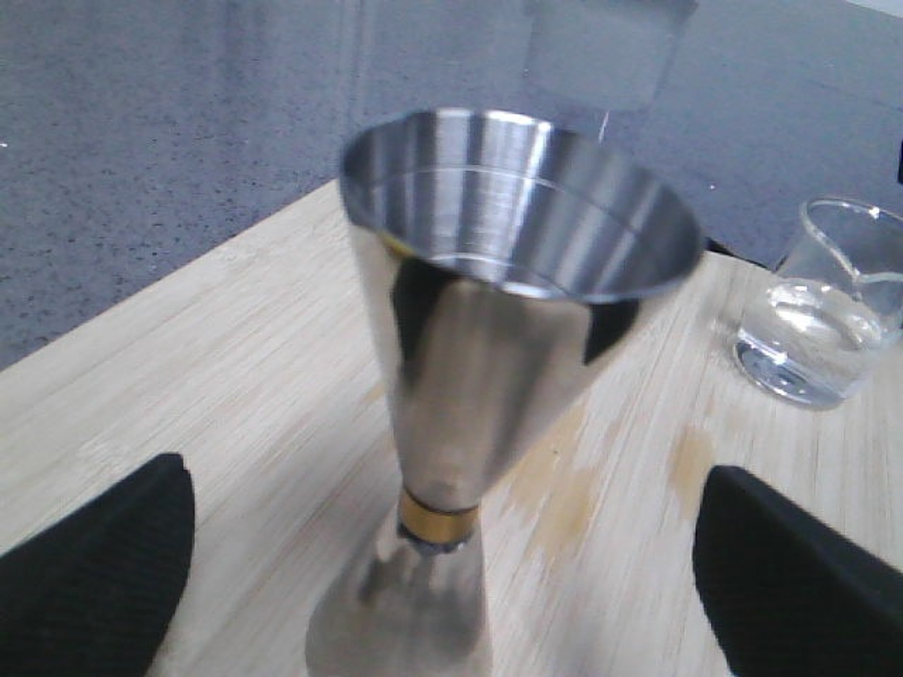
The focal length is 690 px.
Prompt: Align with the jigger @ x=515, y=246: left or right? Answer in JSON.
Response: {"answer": "right"}

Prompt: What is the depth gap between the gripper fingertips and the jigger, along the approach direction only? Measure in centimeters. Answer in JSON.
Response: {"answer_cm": 1.0}

